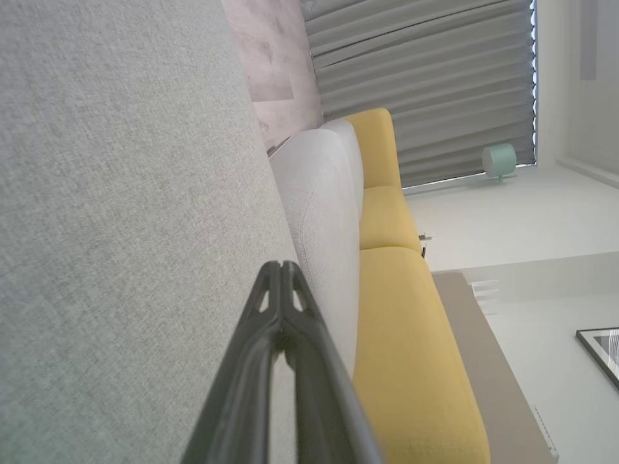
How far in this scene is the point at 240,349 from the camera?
67 millimetres

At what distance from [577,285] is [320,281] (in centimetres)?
195.8

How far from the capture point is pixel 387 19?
10.310 ft

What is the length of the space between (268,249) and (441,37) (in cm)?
365.4

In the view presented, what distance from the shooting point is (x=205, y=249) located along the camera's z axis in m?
0.19

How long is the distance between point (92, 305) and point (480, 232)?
259.8cm

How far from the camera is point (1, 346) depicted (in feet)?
0.27

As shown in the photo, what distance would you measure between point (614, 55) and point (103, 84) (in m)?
3.65

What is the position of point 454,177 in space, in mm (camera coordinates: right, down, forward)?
(1585, -597, 3661)

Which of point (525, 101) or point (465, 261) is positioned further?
point (525, 101)

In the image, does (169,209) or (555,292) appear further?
(555,292)

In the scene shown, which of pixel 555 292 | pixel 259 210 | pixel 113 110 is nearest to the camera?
pixel 113 110

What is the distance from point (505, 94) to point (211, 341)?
3.94 meters

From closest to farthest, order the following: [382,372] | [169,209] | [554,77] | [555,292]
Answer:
[169,209]
[382,372]
[555,292]
[554,77]

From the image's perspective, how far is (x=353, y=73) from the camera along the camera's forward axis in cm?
336.8

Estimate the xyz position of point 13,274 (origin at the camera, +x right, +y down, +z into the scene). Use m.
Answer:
(-0.094, 0.013, 0.089)

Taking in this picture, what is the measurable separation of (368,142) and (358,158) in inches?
17.55

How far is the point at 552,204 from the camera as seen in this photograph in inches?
100.21

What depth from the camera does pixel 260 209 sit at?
294 millimetres

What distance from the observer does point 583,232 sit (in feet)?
6.78

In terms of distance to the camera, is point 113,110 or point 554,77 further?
point 554,77

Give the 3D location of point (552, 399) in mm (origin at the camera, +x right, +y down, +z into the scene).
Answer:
(1035, 717, 1371)

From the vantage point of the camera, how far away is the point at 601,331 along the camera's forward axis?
1.62 metres
